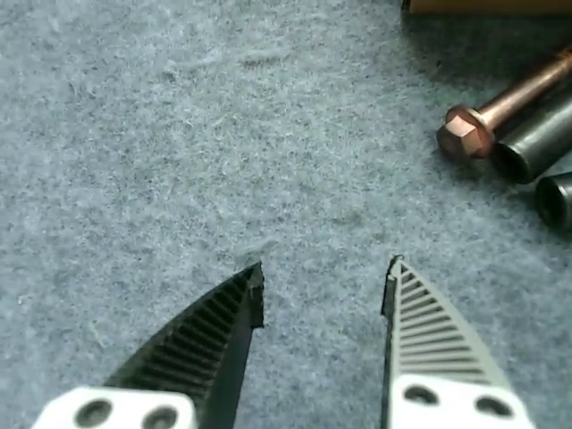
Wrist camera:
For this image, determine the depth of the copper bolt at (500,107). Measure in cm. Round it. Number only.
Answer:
14
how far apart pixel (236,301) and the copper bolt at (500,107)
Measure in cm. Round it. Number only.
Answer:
11
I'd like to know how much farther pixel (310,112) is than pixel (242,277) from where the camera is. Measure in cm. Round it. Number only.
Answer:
4
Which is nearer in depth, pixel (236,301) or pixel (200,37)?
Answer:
pixel (236,301)
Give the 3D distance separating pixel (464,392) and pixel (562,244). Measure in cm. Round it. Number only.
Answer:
9
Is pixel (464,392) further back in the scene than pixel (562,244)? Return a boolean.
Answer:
false
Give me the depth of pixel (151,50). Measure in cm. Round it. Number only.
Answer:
17
